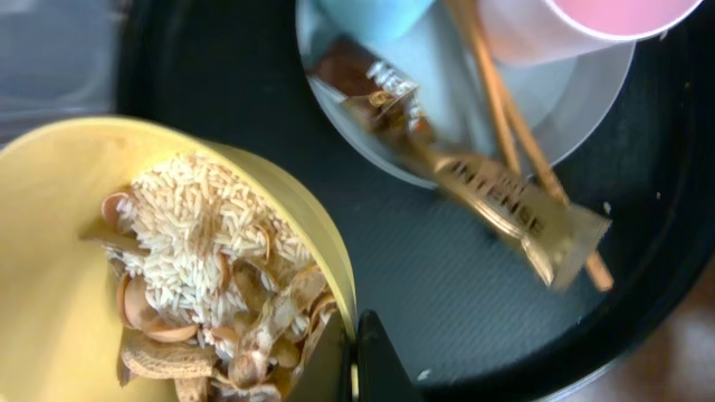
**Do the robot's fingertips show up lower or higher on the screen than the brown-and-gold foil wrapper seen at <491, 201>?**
lower

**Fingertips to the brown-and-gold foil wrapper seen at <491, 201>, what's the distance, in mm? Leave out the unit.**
110

